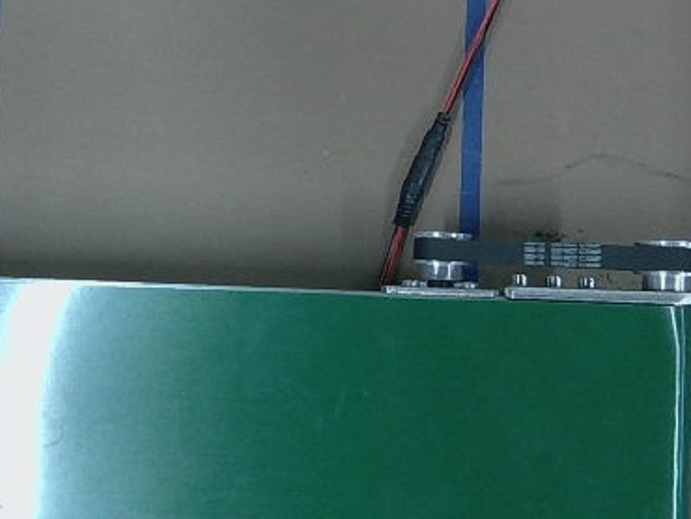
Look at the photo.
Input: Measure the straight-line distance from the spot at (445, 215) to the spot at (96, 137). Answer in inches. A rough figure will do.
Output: around 7in
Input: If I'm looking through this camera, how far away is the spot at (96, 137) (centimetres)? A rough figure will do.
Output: around 44cm
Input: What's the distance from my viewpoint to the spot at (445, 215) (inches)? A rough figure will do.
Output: around 17in
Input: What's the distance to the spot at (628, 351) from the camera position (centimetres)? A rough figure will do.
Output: around 36cm
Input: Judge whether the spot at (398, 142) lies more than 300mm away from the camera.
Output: yes
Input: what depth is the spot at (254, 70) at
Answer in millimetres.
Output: around 435mm
